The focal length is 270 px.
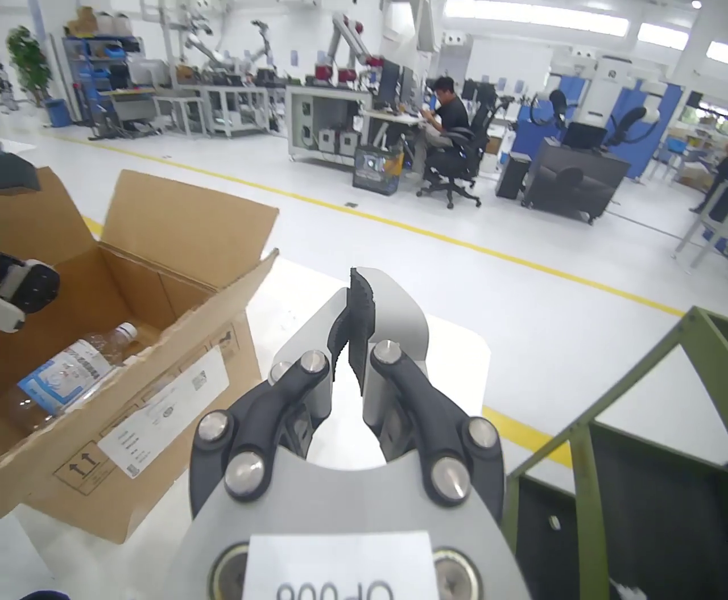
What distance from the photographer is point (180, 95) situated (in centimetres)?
412.8

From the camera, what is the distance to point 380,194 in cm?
288.3

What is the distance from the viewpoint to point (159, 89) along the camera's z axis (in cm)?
404.1

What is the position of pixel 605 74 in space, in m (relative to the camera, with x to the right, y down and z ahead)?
(2.607, -2.221, 2.426)

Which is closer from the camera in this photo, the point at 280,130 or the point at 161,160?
the point at 161,160

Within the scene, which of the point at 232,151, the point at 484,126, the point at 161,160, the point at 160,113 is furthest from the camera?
the point at 160,113

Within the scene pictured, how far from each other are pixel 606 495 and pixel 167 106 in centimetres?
628.1

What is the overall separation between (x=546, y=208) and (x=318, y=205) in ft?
8.557

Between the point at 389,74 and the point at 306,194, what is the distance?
4.761 feet

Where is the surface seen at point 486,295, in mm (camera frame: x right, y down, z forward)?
(852, 21, 1690)

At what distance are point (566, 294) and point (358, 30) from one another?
4034mm

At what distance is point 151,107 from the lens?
166.05 inches

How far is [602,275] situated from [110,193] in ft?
13.930

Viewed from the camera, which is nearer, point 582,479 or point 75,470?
point 75,470

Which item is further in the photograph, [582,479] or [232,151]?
[232,151]

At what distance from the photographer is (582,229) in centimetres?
271.1

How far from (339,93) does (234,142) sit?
2028 mm

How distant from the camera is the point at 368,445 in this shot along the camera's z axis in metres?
0.361

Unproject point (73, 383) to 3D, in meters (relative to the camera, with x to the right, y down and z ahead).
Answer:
(-0.366, 0.120, 0.343)

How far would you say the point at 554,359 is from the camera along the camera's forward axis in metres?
1.321

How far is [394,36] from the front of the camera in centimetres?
492.5

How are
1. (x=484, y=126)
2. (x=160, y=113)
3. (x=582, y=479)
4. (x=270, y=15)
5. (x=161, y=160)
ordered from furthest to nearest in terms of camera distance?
(x=270, y=15) → (x=160, y=113) → (x=161, y=160) → (x=484, y=126) → (x=582, y=479)

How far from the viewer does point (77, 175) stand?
2.668 m
